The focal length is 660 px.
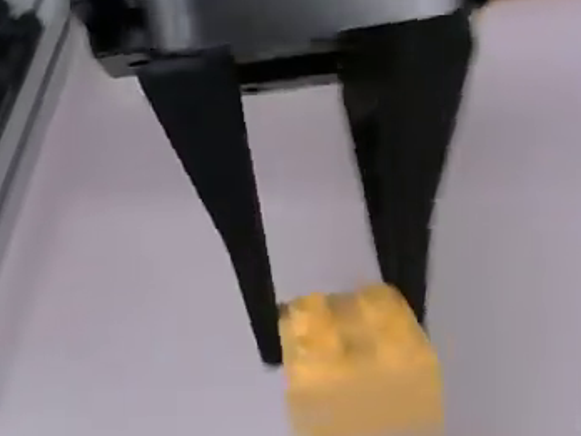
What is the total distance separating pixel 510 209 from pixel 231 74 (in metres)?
0.270

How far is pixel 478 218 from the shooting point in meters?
0.370

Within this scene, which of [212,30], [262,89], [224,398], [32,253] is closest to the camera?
[212,30]

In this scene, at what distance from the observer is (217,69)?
0.442 feet

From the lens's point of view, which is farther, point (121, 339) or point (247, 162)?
point (121, 339)

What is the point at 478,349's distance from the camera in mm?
333

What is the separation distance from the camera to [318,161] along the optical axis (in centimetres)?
41.6

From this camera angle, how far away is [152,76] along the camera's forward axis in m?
0.134

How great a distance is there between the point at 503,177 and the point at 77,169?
0.284m

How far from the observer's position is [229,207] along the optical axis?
0.147 metres

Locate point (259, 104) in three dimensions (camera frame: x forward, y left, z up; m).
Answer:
(0.451, 0.021, 0.079)

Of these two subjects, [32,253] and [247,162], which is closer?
[247,162]

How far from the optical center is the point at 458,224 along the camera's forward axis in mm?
370

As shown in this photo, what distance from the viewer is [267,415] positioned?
34.0 centimetres

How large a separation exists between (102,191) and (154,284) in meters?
0.087

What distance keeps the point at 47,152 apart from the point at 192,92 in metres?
0.372

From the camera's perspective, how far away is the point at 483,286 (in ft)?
1.144

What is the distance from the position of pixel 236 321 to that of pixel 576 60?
0.268m

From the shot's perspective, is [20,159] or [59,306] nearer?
[59,306]

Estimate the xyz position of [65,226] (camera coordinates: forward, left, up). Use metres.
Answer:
(0.433, 0.148, -0.005)

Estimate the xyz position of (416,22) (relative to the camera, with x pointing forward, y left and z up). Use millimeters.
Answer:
(139, -27, 42)

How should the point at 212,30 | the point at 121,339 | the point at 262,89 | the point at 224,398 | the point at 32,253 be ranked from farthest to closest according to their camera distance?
the point at 32,253 > the point at 121,339 > the point at 224,398 > the point at 262,89 > the point at 212,30

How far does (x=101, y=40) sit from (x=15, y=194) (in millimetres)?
319
